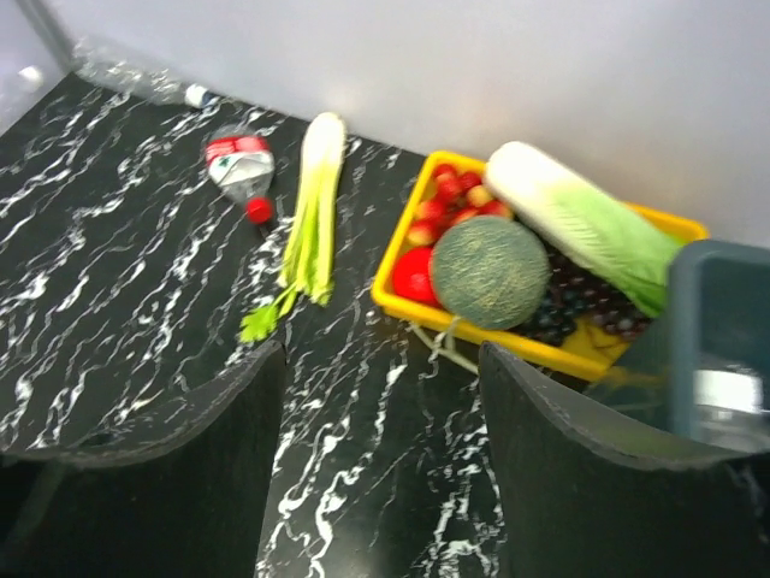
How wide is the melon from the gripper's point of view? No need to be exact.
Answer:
117mm.
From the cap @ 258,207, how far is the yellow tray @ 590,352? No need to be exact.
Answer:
461mm.
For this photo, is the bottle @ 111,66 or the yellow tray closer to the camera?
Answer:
The yellow tray.
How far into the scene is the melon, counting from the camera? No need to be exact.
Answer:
441mm.
